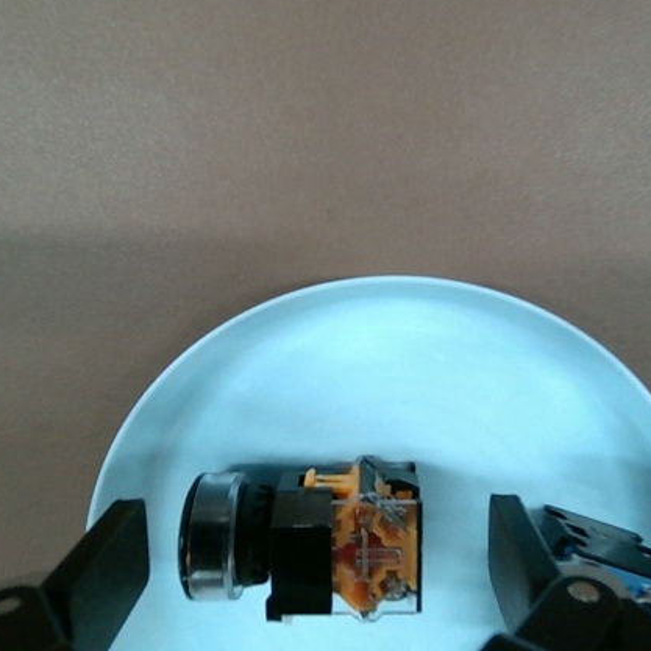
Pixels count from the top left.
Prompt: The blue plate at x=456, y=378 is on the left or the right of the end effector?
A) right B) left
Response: A)

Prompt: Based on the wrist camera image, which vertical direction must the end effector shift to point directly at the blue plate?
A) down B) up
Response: B)

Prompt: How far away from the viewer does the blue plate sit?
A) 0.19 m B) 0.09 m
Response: A)

